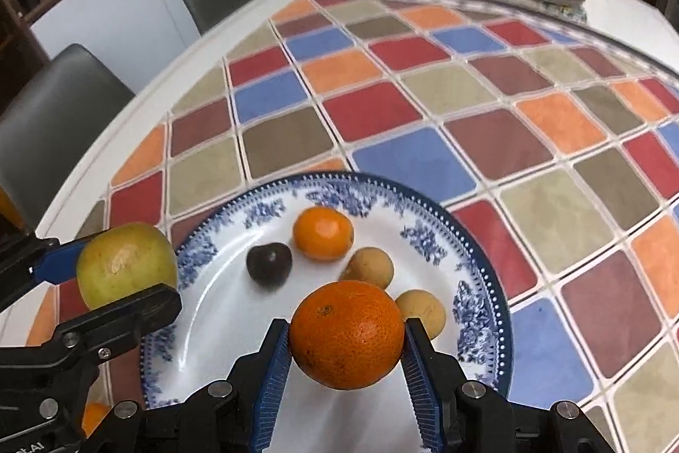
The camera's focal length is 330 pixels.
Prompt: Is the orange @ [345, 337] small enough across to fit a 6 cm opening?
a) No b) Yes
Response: b) Yes

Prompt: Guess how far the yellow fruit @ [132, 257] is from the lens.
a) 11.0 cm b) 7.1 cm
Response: a) 11.0 cm

